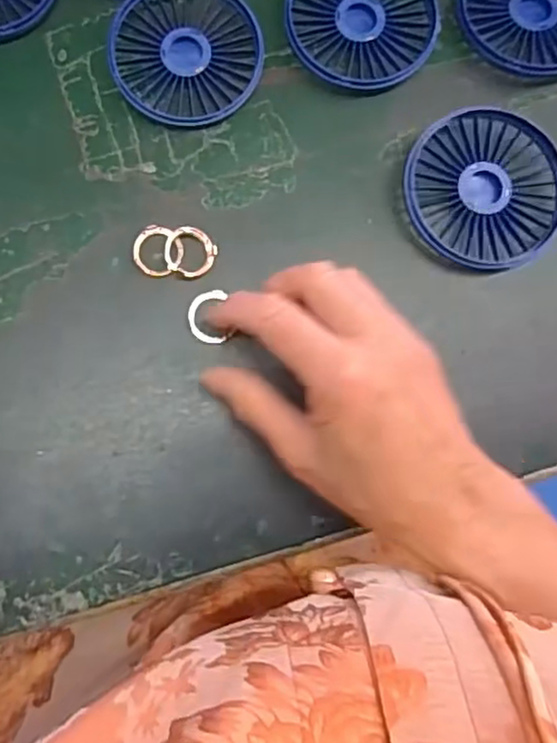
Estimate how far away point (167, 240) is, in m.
0.359
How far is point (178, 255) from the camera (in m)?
0.358
